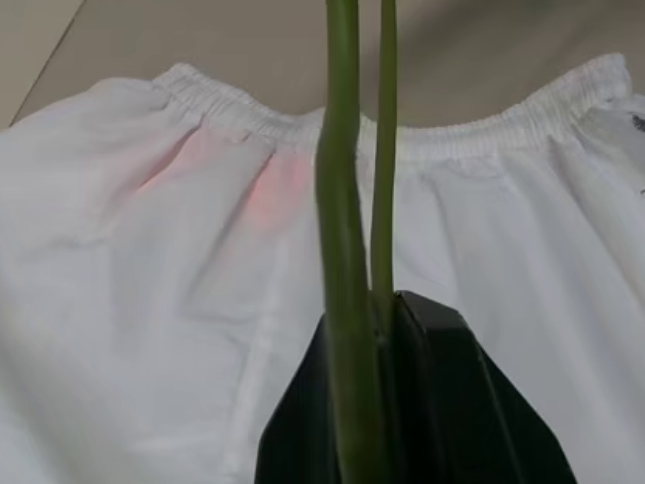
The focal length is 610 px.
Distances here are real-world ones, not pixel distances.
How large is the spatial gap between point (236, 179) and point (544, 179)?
0.427 ft

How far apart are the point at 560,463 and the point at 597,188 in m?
0.204

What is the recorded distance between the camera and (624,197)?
0.236m

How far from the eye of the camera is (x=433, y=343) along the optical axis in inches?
2.78

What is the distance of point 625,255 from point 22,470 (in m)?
0.219

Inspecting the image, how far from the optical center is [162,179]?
0.260 meters

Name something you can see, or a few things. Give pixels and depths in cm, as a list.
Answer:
- shorts [59, 371]: 20.6 cm

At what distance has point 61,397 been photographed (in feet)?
0.654

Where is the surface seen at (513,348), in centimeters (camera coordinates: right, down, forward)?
(6.8, 3.8, 21.4)

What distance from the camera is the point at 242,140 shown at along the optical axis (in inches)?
10.83

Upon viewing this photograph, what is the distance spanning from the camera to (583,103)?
258mm

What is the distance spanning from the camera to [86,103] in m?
0.275

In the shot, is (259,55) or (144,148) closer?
(144,148)

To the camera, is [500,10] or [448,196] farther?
[500,10]

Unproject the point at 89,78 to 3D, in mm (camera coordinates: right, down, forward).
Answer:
(-133, -93, 348)

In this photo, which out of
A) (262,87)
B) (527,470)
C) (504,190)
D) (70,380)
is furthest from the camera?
(262,87)

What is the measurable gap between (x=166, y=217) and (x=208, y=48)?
0.488ft

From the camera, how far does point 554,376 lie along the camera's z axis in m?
0.207
